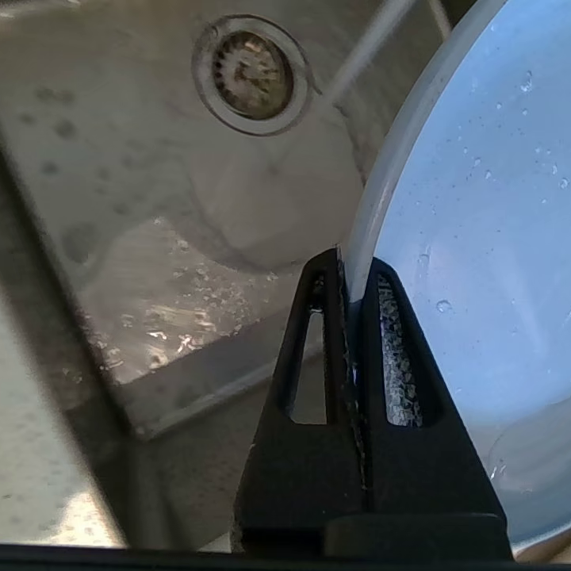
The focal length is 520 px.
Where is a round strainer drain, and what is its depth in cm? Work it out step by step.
Position in the image: (250, 68)
Edges: (200, 37), (301, 111)
Apparent size = sqrt((301 - 200)^2 + (111 - 37)^2) = 125 px
Physical size ≈ 11.7 cm
Depth = focal length * physical size / apparent size = 520 * 11.7 / 125 = 48.7 cm
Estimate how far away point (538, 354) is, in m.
0.186
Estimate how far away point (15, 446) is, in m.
0.224
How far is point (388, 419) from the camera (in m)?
0.089
